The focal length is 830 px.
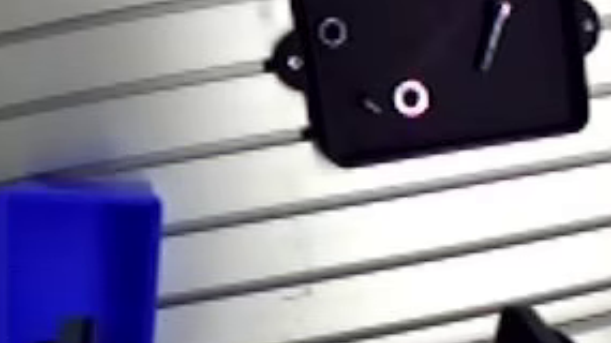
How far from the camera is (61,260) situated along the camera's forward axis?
547 millimetres

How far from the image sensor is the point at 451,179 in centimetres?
58.9

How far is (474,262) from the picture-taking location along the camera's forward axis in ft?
1.97

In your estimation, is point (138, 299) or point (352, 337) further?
point (352, 337)

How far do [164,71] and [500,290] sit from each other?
0.969 feet

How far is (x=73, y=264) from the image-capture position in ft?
1.80

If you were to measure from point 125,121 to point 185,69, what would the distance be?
0.05 metres

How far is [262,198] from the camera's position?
56.6cm

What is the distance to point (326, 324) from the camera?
1.929ft

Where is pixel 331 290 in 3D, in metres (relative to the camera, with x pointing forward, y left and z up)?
(0.585, -0.019, -0.084)

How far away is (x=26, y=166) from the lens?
536 millimetres

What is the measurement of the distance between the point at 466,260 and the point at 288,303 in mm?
135

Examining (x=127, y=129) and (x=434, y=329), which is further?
(x=434, y=329)

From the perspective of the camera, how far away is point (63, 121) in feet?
1.76

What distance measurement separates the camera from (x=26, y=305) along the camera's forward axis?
545mm

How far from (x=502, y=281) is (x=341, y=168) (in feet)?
0.52

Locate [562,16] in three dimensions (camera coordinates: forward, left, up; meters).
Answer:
(0.576, -0.191, 0.114)

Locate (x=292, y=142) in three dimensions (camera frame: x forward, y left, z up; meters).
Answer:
(0.566, 0.009, 0.020)

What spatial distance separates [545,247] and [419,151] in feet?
0.43

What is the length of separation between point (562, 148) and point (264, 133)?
0.737 feet

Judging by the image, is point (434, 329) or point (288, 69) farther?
point (434, 329)
